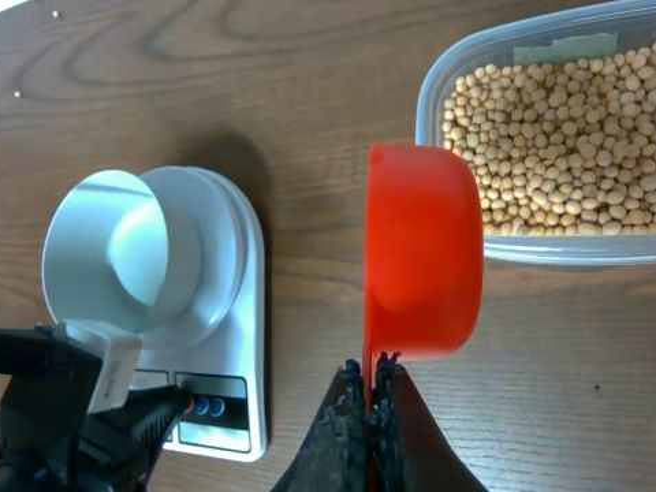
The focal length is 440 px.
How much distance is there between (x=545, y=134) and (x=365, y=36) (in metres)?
0.17

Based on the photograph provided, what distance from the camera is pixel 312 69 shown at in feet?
1.14

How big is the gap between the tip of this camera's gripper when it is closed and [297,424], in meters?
0.25

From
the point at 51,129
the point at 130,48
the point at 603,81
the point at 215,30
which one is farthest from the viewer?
the point at 51,129

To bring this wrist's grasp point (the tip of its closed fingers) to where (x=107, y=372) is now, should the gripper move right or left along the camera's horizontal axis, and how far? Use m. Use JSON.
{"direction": "left", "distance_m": 0.120}

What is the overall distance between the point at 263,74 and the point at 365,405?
1.117ft

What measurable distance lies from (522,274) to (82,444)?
27.0 centimetres

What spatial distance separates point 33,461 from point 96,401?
0.05 metres

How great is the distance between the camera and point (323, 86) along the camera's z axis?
0.34 m

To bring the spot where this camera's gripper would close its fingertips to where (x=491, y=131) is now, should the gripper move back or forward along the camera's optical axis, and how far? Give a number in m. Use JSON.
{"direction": "forward", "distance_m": 0.133}

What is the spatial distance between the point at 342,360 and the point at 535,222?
0.533ft

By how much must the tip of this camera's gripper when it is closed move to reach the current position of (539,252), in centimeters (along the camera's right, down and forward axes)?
(9.2, -3.1, 10.5)

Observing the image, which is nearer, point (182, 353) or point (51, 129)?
point (182, 353)

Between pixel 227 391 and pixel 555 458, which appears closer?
pixel 555 458

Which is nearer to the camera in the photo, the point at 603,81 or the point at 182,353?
the point at 603,81

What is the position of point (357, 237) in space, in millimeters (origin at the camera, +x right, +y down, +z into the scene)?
(22, -6, 316)

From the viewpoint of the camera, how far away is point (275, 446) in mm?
328

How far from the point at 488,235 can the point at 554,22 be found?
10.8 cm

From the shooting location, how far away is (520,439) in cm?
25.6

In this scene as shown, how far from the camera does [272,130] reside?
35.8 cm

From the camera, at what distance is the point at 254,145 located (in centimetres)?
36.5

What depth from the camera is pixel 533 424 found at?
0.25 m

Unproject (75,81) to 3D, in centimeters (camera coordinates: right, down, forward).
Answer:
(-26.1, -17.1, 47.5)

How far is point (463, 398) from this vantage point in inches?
10.75

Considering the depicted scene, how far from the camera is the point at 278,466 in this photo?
32.5 centimetres

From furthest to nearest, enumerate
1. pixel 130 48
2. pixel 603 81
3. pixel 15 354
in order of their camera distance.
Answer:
pixel 130 48
pixel 15 354
pixel 603 81

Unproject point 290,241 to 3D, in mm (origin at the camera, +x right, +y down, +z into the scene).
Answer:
(-27, -4, 340)
